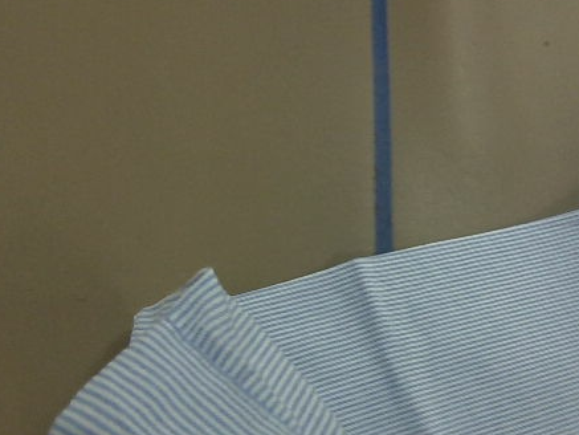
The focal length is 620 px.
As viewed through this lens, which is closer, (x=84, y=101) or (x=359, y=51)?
(x=84, y=101)

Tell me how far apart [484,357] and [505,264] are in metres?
0.055

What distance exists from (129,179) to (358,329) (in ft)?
0.434

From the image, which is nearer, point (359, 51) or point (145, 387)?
point (145, 387)

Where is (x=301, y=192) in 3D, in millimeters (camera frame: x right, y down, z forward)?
(6, -13, 321)

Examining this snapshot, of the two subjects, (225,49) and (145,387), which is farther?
(225,49)

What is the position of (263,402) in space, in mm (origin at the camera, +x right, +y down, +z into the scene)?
(-10, 69, 227)

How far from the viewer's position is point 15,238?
28.0 centimetres

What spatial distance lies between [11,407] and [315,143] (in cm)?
19.2

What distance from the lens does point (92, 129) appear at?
311mm

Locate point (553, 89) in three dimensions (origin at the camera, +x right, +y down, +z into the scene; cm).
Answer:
(17.0, -8.2, 39.4)

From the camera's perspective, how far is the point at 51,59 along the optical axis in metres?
0.324

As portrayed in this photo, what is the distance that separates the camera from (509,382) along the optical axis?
298 millimetres

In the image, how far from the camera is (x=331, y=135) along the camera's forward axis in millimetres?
341

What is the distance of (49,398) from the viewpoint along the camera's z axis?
25.4cm

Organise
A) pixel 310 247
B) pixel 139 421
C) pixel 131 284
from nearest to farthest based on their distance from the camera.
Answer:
pixel 139 421 → pixel 131 284 → pixel 310 247

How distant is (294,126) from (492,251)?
12.7 cm

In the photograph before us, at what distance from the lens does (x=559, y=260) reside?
33.6cm

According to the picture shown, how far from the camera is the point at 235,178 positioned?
317mm

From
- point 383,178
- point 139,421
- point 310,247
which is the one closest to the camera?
point 139,421

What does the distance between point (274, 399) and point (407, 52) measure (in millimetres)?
239

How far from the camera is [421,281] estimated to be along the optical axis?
31.2 cm
